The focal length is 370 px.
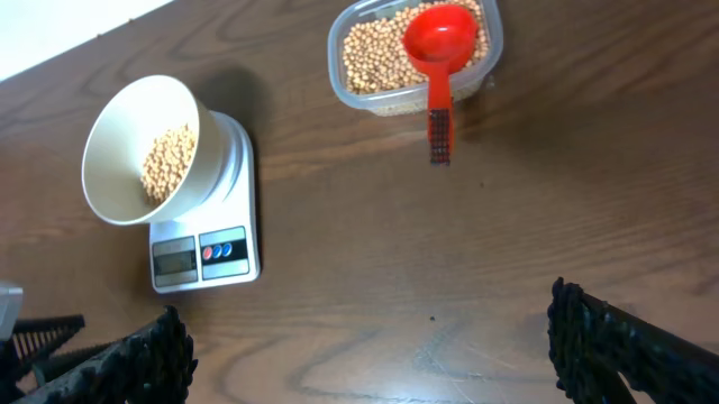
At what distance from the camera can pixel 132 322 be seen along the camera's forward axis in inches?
18.37

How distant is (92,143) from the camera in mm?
418

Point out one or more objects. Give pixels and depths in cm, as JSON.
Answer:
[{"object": "tub", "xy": [376, 58], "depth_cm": 37.7}, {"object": "bowl", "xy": [143, 146], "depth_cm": 45.7}]

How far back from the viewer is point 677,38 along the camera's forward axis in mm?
323

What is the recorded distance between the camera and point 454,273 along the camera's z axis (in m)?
0.34

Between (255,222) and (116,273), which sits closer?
(255,222)

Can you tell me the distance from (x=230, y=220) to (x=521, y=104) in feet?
1.10

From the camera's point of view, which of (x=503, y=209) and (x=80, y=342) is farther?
(x=80, y=342)

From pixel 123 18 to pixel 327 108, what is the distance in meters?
0.44

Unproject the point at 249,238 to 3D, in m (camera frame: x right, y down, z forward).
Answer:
(-0.119, 0.043, 0.410)

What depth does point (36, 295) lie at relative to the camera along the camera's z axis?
0.54m

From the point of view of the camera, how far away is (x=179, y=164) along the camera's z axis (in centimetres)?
43.4

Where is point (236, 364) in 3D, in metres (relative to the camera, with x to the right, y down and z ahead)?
(-0.133, 0.183, 0.403)

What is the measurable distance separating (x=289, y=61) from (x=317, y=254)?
0.25m

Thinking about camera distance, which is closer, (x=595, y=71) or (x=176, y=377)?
(x=176, y=377)

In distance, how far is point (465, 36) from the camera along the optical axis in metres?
0.32

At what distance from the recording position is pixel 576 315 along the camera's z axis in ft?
0.26

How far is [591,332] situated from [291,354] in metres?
0.36
